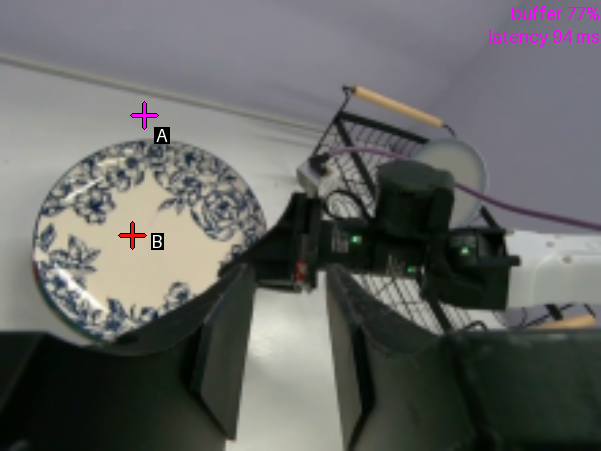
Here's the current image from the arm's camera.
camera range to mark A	59.4cm
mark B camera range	37.1cm
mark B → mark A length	30.7cm
